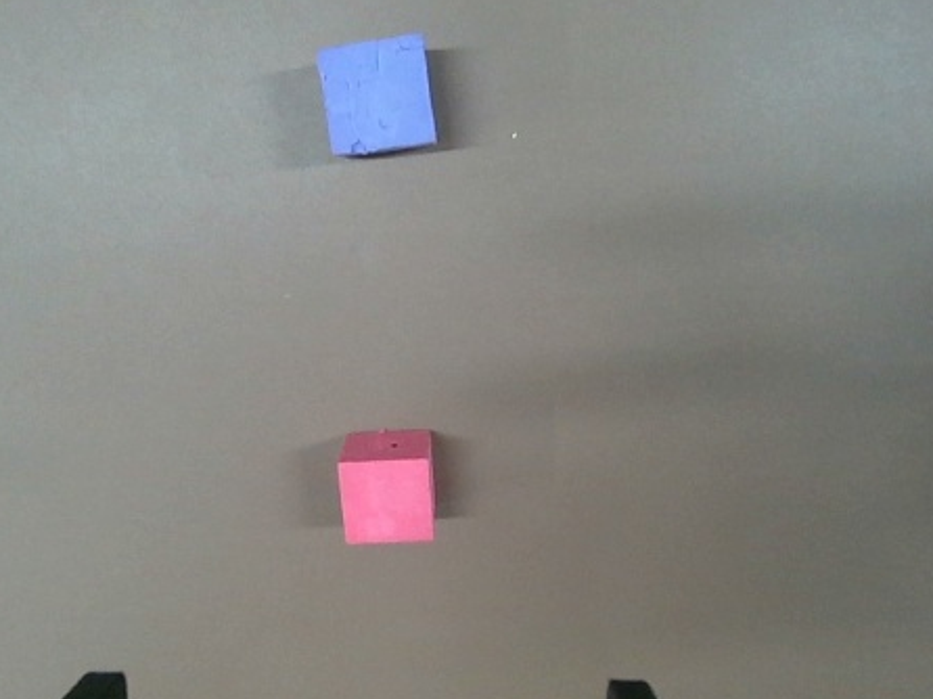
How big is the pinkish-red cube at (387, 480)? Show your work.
Actual size ≈ 7.6 cm
Edge pixels: (387, 432), (387, 540)
Size in the image = 540 − 432 = 108 px
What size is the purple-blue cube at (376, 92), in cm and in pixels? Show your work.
Actual size ≈ 6.0 cm
Edge pixels: (369, 42), (386, 151)
Size in the image = √((386 − 369)² + (151 − 42)²) = 110 px
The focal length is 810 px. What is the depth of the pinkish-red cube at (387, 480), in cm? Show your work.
Depth = focal length × actual size ÷ size in the image = 810 × 7.6 ÷ 108 = 57.0 cm
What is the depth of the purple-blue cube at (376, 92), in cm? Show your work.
Depth = focal length × actual size ÷ size in the image = 810 × 6.0 ÷ 110 = 44.2 cm
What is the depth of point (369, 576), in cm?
62.0
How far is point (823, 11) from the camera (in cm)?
49.5
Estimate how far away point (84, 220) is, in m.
0.545
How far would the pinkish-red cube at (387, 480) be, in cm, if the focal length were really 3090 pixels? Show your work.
Depth = focal length × actual size ÷ size in the image = 3090 × 7.6 ÷ 108 = 217.4 cm
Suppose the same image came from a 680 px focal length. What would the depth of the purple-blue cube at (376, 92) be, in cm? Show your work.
Depth = focal length × actual size ÷ size in the image = 680 × 6.0 ÷ 110 = 37.1 cm
